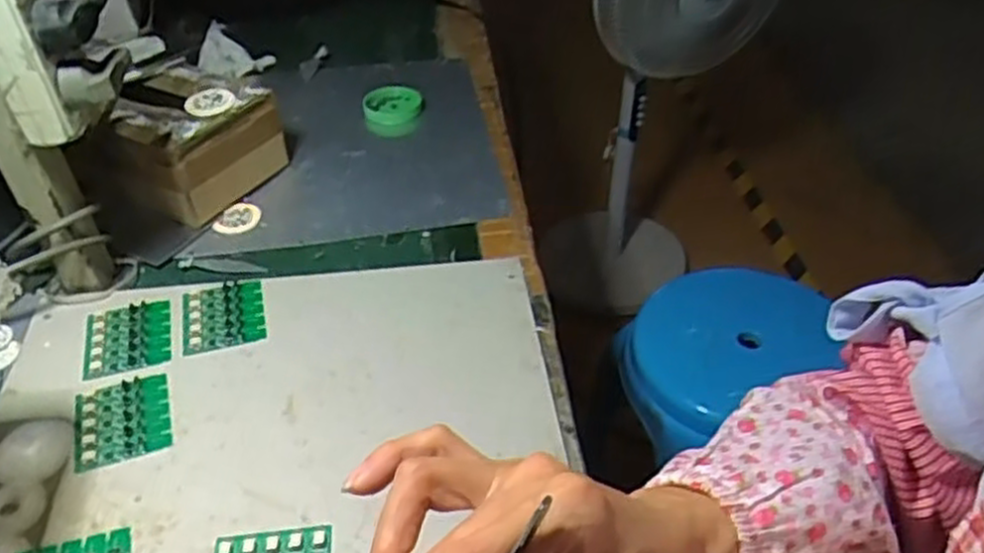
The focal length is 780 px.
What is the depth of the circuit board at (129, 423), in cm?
54.4
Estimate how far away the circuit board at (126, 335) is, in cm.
60.2
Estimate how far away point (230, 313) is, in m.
0.62
